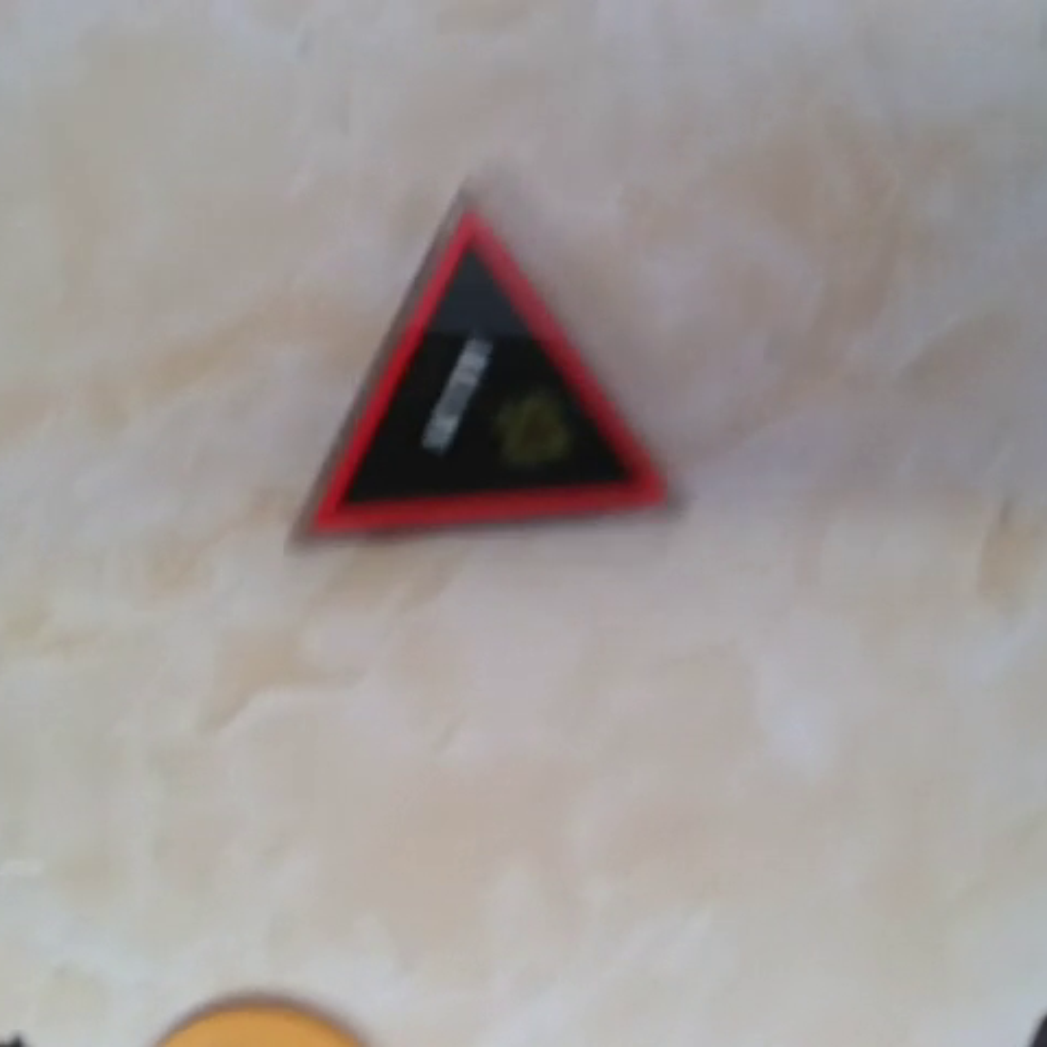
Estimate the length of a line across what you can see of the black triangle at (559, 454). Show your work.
Real span ≈ 5.6 cm
Edges: (374, 365), (663, 505)
Apparent span = √((663 - 374)² + (505 - 365)²) = 321 px
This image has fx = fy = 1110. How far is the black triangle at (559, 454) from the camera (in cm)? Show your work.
Distance from the camera = focal length × real span / apparent span = 1110 × 5.6 / 321 = 19.4 cm
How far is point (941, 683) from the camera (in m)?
0.201
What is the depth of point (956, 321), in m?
0.207
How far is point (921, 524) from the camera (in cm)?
20.3
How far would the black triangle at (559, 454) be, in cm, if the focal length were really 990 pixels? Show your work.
Distance from the camera = focal length × real span / apparent span = 990 × 5.6 / 321 = 17.3 cm
